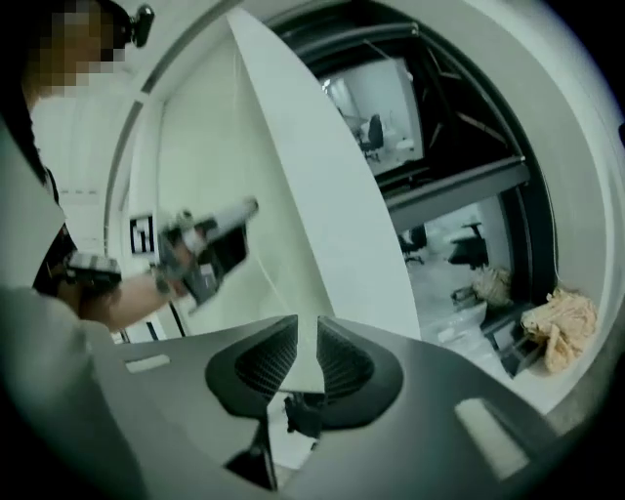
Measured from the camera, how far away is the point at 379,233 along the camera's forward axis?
0.457ft

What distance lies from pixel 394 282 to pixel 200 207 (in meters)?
0.522

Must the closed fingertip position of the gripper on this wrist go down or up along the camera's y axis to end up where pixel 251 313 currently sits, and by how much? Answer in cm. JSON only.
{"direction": "down", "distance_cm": 11.6}

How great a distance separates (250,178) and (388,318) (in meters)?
0.363

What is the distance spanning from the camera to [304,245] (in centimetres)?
26.5

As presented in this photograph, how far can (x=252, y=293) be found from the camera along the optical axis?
1.052ft

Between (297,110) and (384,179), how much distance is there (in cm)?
101.5

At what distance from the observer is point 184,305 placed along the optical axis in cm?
50.1

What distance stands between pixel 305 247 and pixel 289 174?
0.136m

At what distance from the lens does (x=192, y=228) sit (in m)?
0.157

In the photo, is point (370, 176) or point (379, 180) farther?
point (379, 180)

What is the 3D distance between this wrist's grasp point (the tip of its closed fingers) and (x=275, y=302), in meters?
0.212

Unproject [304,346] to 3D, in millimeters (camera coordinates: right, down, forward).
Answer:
(-13, 214, 275)

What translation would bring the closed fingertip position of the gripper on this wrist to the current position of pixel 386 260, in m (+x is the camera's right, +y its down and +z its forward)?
(0.084, -0.038, 0.033)

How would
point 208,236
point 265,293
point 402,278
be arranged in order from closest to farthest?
point 402,278, point 208,236, point 265,293

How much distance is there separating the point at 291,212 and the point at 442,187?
422 mm

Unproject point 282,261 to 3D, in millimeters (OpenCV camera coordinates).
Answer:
(-55, 31, 285)

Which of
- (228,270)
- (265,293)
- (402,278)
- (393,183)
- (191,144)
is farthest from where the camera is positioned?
(393,183)

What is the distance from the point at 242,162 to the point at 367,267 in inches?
14.27

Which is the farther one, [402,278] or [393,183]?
[393,183]

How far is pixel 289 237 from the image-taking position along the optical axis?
0.278 metres

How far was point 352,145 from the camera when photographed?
0.455 ft

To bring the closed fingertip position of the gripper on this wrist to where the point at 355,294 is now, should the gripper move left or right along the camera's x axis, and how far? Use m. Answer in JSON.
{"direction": "right", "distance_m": 0.056}

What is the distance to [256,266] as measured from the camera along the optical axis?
31.1 centimetres

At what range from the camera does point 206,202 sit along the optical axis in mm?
375

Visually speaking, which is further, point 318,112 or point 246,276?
point 246,276

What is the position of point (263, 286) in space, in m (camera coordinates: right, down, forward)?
(-0.104, 0.090, 0.307)
